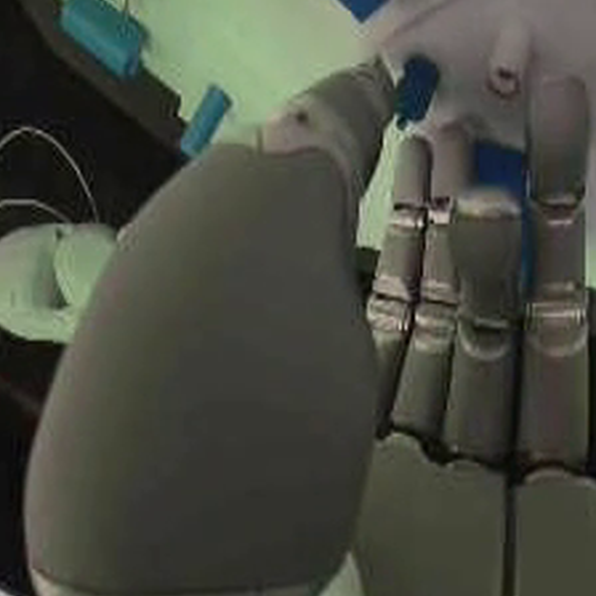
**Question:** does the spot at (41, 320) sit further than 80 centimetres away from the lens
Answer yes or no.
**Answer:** No.

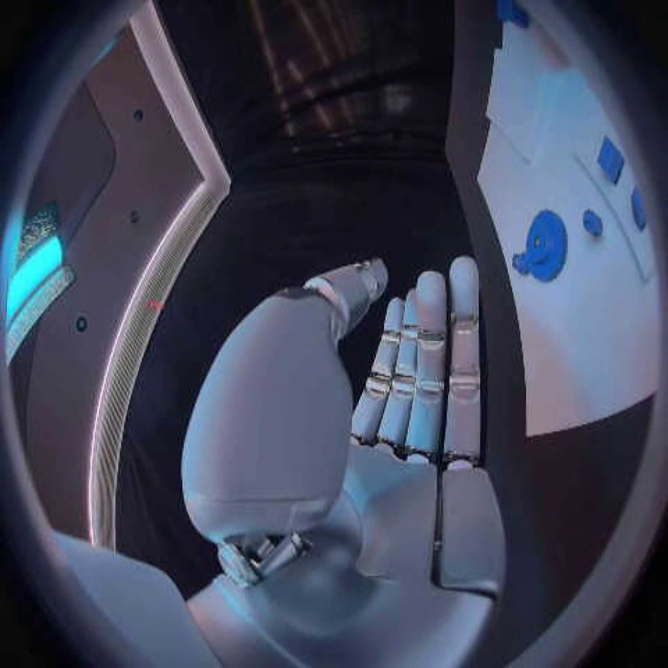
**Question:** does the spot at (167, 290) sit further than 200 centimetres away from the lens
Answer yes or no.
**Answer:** No.

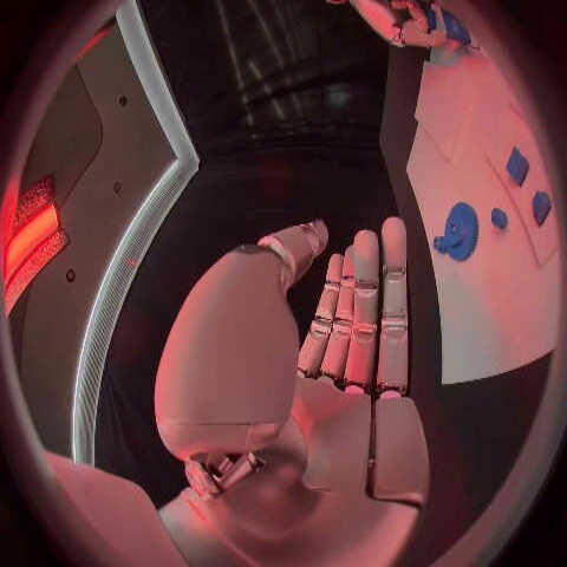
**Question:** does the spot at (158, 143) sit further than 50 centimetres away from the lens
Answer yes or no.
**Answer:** Yes.

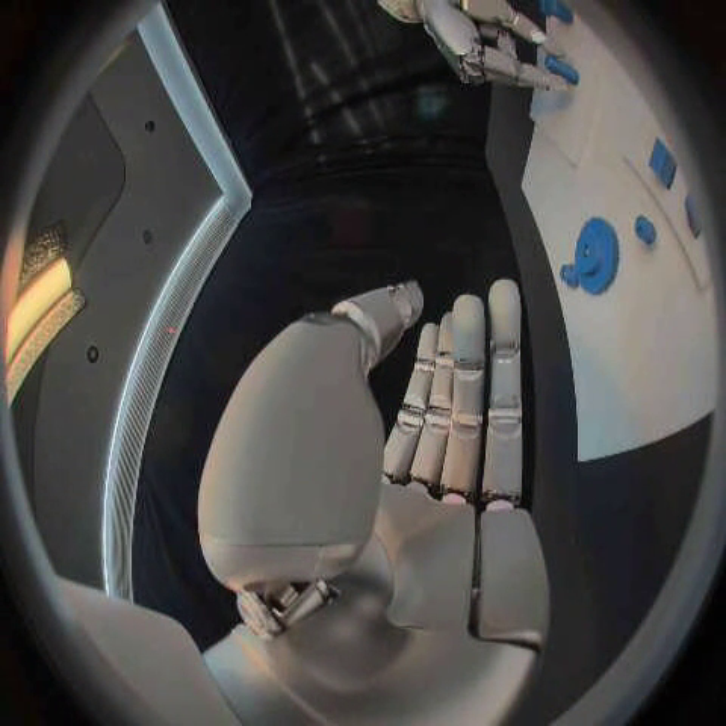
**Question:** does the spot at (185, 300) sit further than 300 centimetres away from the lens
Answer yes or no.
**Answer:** No.

